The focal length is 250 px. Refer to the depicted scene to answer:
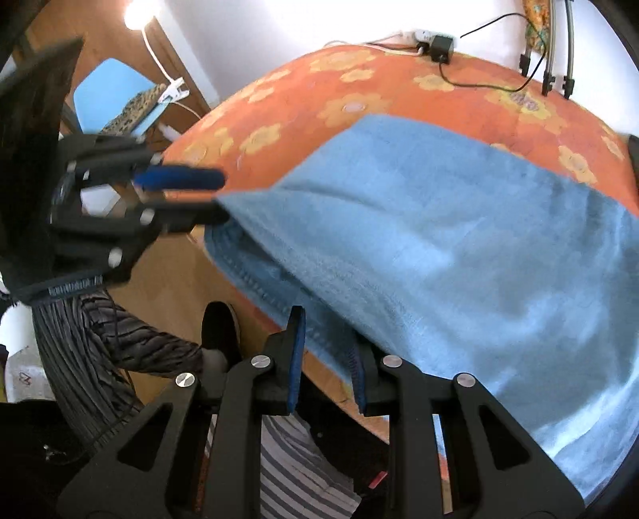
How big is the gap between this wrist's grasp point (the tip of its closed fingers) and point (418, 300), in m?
0.057

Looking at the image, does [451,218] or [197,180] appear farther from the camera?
[451,218]

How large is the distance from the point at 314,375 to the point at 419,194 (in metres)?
0.157

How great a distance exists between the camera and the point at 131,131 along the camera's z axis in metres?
0.538

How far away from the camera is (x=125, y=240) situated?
3.51 inches

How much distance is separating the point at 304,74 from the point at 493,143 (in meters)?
0.420

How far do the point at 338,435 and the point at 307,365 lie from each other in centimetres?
25.8

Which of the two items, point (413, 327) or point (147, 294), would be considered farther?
point (147, 294)

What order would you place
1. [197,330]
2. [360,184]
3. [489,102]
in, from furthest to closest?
[197,330], [489,102], [360,184]

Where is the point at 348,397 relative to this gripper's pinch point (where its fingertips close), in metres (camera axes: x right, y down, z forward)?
(0.017, 0.054, 0.007)

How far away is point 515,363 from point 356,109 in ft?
1.078

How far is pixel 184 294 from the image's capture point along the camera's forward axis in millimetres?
728

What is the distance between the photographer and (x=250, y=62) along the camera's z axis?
905 millimetres

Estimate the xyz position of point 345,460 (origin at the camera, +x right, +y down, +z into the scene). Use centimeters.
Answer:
(3.9, 32.3, 28.4)

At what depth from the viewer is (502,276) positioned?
0.135 m

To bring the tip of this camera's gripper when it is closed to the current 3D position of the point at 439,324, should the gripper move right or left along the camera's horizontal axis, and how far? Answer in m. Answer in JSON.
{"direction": "right", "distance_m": 0.068}

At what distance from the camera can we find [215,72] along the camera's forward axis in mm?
1190

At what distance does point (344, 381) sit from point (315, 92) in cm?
41.8

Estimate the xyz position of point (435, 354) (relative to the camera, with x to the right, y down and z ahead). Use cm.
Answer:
(6.4, 5.6, 11.9)

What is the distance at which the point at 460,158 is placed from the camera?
188 mm

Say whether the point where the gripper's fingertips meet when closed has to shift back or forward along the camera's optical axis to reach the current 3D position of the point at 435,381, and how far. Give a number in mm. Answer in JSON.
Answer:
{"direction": "back", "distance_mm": 62}

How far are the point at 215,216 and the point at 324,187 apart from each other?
0.320ft

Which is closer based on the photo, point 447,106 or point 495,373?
point 495,373

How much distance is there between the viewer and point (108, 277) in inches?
3.17

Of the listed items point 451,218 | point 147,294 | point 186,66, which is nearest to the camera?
point 451,218

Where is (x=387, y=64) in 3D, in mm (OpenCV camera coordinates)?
(131, -369, 365)

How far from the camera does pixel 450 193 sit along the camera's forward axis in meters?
0.177
